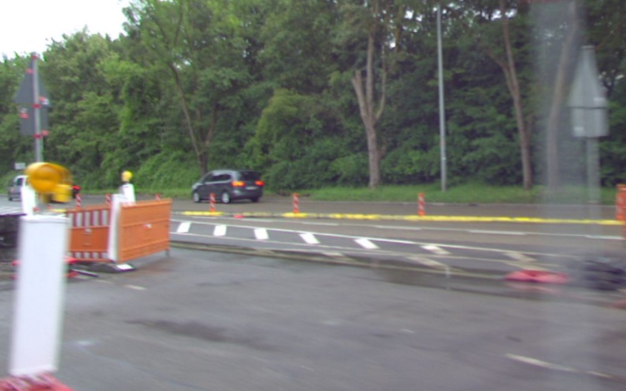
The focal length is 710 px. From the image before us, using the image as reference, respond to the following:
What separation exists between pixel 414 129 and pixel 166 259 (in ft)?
71.5

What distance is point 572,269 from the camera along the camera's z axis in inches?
402

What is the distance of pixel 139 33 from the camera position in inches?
2024

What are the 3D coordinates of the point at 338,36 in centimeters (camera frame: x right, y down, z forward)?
(139, -830, 3816)

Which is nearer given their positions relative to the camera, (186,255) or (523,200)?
(186,255)

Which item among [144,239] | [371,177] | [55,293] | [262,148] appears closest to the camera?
[55,293]

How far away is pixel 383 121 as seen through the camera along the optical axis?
33315 millimetres

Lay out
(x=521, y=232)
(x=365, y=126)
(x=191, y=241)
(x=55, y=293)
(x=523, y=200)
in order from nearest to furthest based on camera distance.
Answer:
1. (x=55, y=293)
2. (x=521, y=232)
3. (x=191, y=241)
4. (x=523, y=200)
5. (x=365, y=126)

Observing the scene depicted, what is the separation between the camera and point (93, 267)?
40.7 ft

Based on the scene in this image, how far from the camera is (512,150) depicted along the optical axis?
2827 centimetres

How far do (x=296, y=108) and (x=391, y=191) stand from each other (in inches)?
360

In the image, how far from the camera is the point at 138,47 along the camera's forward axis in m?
51.1

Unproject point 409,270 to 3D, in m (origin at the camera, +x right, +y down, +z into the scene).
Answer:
(1.54, 1.16, 11.23)

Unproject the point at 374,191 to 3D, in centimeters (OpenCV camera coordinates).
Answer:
(292, -20, 3318)

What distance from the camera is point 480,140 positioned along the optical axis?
104 ft

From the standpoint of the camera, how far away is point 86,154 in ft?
195

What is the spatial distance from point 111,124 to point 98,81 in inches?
294

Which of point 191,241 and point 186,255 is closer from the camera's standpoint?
point 186,255

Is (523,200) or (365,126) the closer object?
(523,200)

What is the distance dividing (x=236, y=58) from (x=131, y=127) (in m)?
16.8

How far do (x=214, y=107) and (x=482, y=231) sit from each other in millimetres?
35998

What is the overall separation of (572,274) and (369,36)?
81.1 ft

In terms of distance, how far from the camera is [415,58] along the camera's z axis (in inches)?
1457
